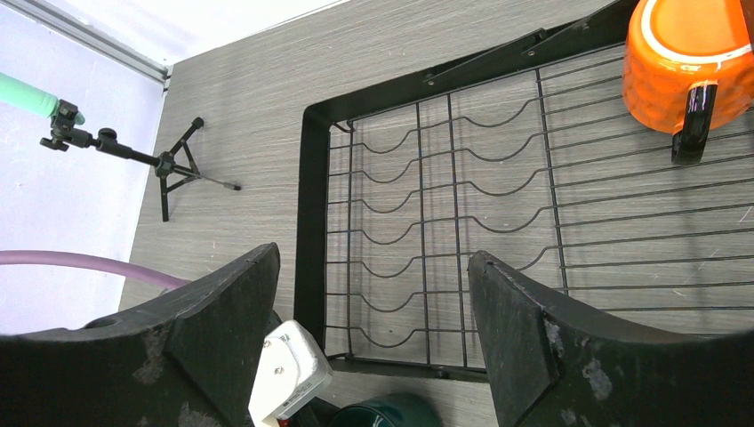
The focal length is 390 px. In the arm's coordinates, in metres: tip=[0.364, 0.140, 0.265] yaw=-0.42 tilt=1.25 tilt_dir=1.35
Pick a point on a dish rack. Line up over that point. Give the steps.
Dish rack: at (498, 159)
Going straight down, the gripper lands at: (516, 304)
Gap right in the image ≈ 0.001 m
Gap up in the image ≈ 0.137 m
Image right, in the arm's axes = (cos(yaw), sin(yaw)) = (cos(-0.42), sin(-0.42)) = (0.913, -0.408)
Image up, in the arm's axes = (-sin(yaw), cos(yaw)) = (0.408, 0.913)
Move = gap right * image right + gap up * image up = 0.001 * (0.913, -0.408) + 0.137 * (0.408, 0.913) = (0.057, 0.125) m
Goal = tip + move = (0.364, 0.140) + (0.057, 0.125) = (0.421, 0.265) m
Distance to move = sqrt(0.057^2 + 0.125^2) = 0.137 m
Lined up already (within 0.02 m)? 0.137 >= 0.02, so no
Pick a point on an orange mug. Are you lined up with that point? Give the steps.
Orange mug: at (689, 58)
Going straight down, the gripper lands at: (516, 304)
Gap right in the image ≈ 0.141 m
Gap up in the image ≈ 0.131 m
Image right, in the arm's axes = (cos(yaw), sin(yaw)) = (cos(-0.42), sin(-0.42)) = (0.913, -0.408)
Image up, in the arm's axes = (-sin(yaw), cos(yaw)) = (0.408, 0.913)
Move = gap right * image right + gap up * image up = 0.141 * (0.913, -0.408) + 0.131 * (0.408, 0.913) = (0.182, 0.062) m
Goal = tip + move = (0.364, 0.140) + (0.182, 0.062) = (0.546, 0.202) m
Distance to move = sqrt(0.182^2 + 0.062^2) = 0.192 m
Lined up (within 0.02 m)? 0.192 >= 0.02, so no
